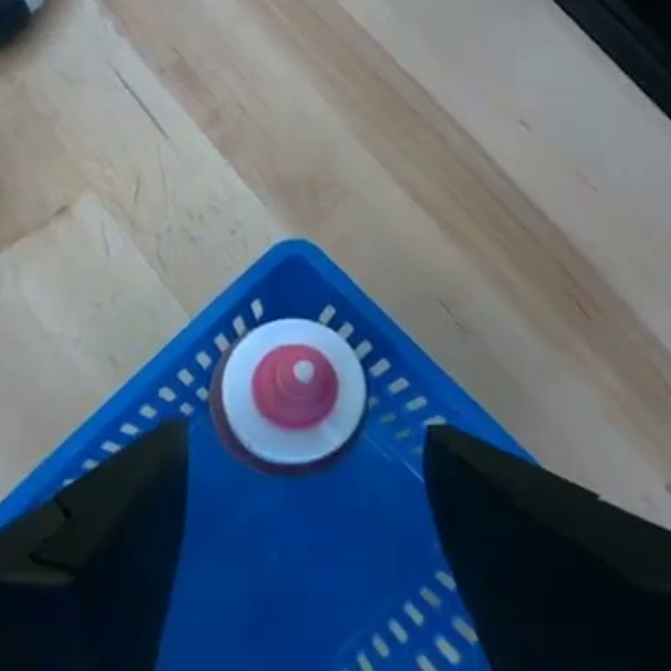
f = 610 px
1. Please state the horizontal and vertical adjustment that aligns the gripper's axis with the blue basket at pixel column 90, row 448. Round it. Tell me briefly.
It's 5cm left and 2cm down in the gripper's frame.
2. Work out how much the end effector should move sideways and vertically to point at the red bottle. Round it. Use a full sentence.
To aim the arm at the red bottle, jog it 0cm left and 1cm up.
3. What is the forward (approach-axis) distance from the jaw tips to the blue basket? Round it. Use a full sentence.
Along where the gripper points, the separation between its tips and the blue basket is 4cm.
